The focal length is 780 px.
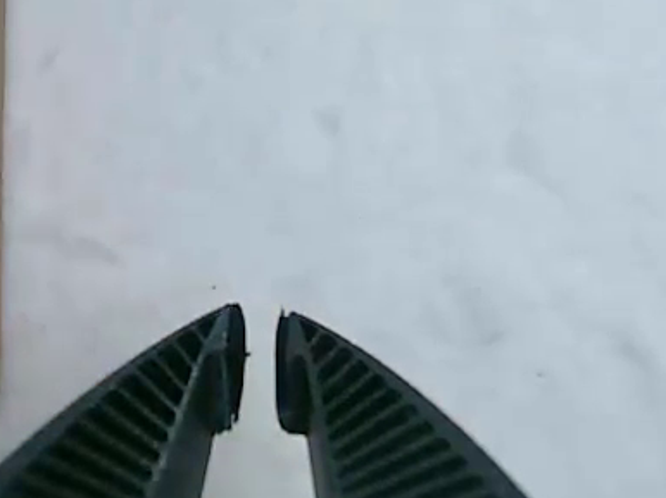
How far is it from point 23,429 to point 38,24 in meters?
0.13

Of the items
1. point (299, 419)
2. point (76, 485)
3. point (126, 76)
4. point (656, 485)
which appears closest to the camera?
point (76, 485)

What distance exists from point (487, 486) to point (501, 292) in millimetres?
104

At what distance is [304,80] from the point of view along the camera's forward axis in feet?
0.73

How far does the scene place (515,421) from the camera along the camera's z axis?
182 millimetres

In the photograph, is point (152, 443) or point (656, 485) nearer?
point (152, 443)

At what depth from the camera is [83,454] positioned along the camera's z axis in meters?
0.10

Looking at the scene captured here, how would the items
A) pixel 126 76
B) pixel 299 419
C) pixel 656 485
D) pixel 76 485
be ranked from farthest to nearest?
pixel 126 76
pixel 656 485
pixel 299 419
pixel 76 485

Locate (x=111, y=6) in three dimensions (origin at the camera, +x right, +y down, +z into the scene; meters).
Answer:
(-0.072, -0.079, 0.246)

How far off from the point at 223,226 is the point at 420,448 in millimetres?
123

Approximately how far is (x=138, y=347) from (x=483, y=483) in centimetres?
13.1

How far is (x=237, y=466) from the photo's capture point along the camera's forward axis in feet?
0.62

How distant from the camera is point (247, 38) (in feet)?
0.76

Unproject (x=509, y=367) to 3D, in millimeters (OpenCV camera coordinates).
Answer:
(41, 28, 186)

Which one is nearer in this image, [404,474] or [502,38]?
[404,474]

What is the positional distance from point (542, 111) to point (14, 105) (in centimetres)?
15.9

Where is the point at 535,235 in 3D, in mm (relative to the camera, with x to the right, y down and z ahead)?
(50, -4, 196)

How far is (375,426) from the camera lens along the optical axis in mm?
105

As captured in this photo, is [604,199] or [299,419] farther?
[604,199]

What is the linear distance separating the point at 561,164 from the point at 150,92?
0.12 metres

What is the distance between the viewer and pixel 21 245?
22.1 cm

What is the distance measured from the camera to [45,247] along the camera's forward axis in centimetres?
22.0

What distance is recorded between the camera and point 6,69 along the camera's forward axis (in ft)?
0.80
